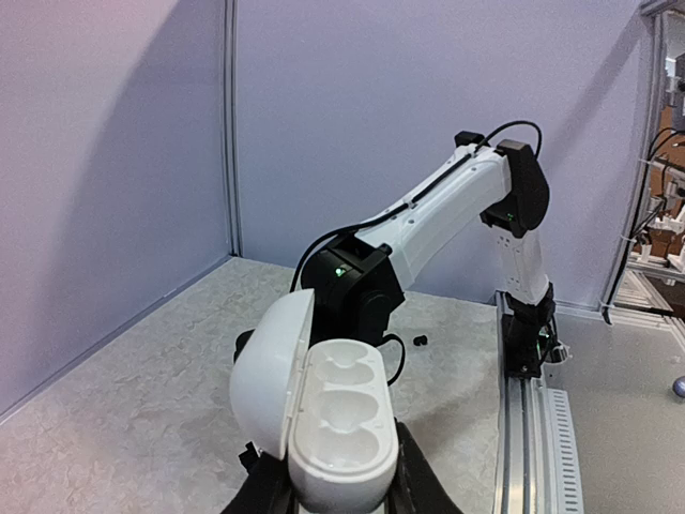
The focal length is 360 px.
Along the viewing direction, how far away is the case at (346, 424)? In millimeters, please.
I'd say 76 millimeters.
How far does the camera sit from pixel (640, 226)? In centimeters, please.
Close to 63.1 centimeters.
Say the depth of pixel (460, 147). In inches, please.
Around 14.9 inches.
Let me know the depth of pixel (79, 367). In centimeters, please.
Depth: 52.4 centimeters.
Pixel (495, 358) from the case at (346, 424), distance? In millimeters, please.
My estimate is 630 millimeters.
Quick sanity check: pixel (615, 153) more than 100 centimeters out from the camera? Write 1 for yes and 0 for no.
0
